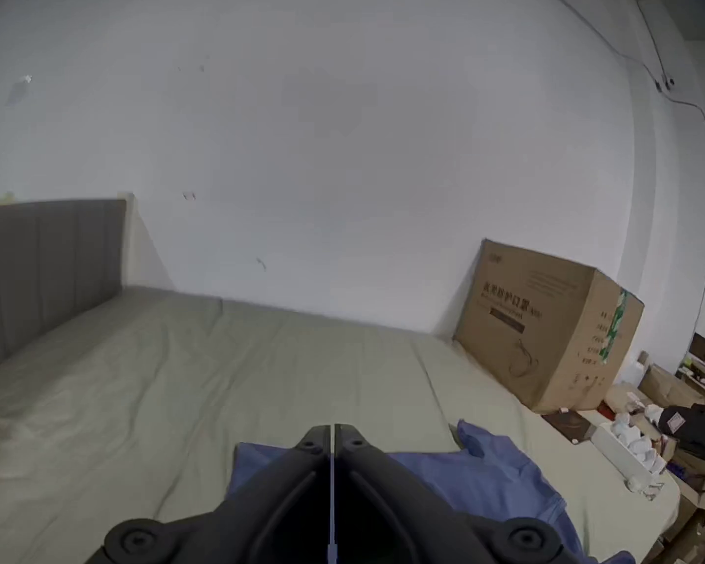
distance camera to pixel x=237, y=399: 49.2 cm
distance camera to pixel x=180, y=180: 90.4 cm
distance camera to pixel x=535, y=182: 119.9 cm
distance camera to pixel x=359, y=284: 114.7 cm
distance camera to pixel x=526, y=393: 78.1 cm
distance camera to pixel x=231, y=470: 32.5 cm
